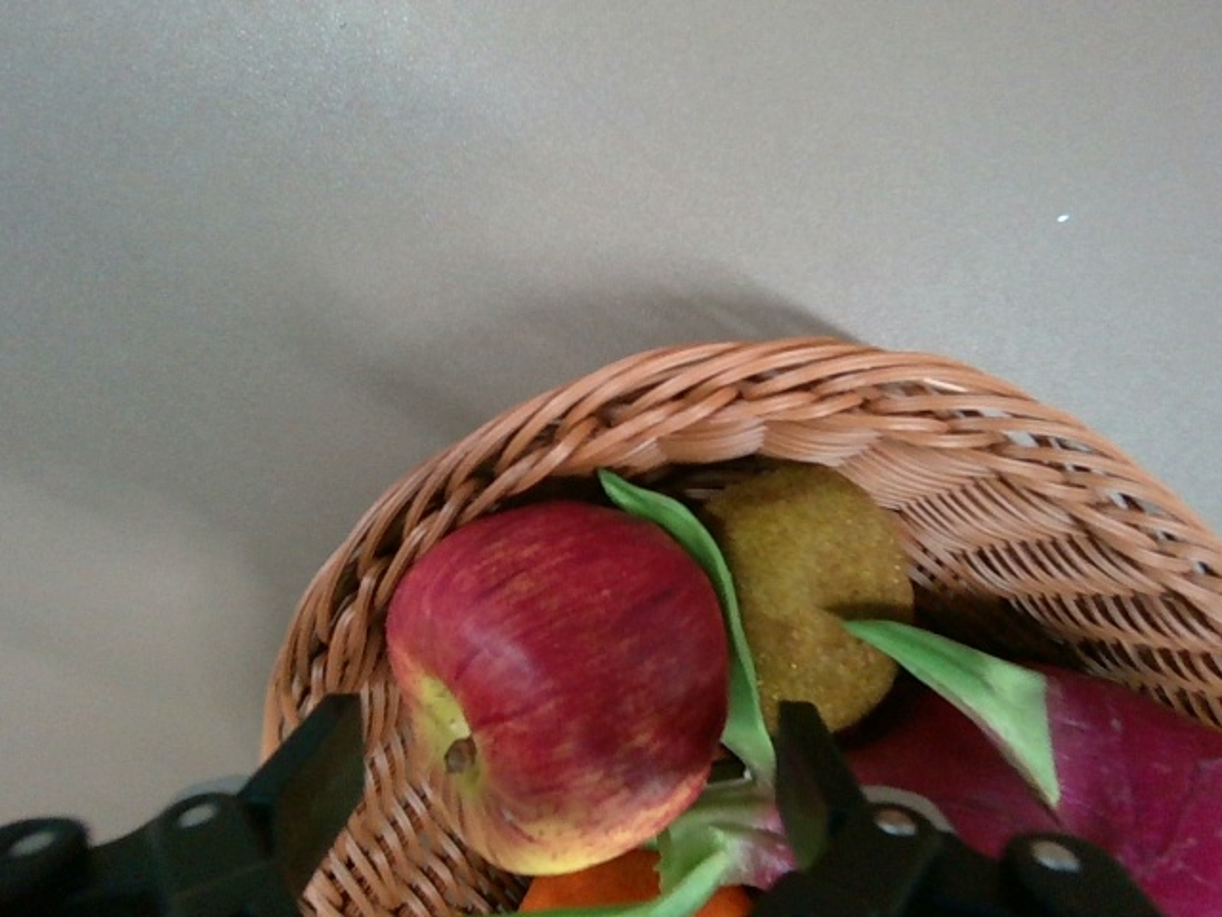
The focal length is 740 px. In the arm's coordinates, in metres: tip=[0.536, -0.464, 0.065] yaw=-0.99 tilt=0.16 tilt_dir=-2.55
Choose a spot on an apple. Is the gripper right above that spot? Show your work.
Apple: at (564, 700)
Spot straight below the gripper: (570, 746)
Gap right in the image ≈ 0.002 m
Gap up in the image ≈ 0.030 m
Image right, in the arm's axes = (cos(yaw), sin(yaw)) = (cos(-0.99), sin(-0.99)) = (0.549, -0.836)
Image up, in the arm's axes = (-sin(yaw), cos(yaw)) = (0.836, 0.549)
Move = gap right × image right + gap up × image up = 0.002 × (0.549, -0.836) + 0.030 × (0.836, 0.549) = (0.026, 0.015) m
Target = tip + move = (0.536, -0.464) + (0.026, 0.015) = (0.562, -0.449) m
Distance to move = √(0.026² + 0.015²) = 0.030 m
Lined up (within 0.02 m)? 0.030 ≥ 0.02, so no
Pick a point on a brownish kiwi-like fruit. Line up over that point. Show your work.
Brownish kiwi-like fruit: at (812, 564)
Spot straight below the gripper: (570, 746)
Gap right in the image ≈ 0.057 m
Gap up in the image ≈ 0.036 m
Image right, in the arm's axes = (cos(yaw), sin(yaw)) = (cos(-0.99), sin(-0.99)) = (0.549, -0.836)
Image up, in the arm's axes = (-sin(yaw), cos(yaw)) = (0.836, 0.549)
Move = gap right × image right + gap up × image up = 0.057 × (0.549, -0.836) + 0.036 × (0.836, 0.549) = (0.061, -0.028) m
Target = tip + move = (0.536, -0.464) + (0.061, -0.028) = (0.597, -0.492) m
Distance to move = √(0.061² + (-0.028)²) = 0.067 m
Lined up already (within 0.02 m)? 0.067 ≥ 0.02, so no
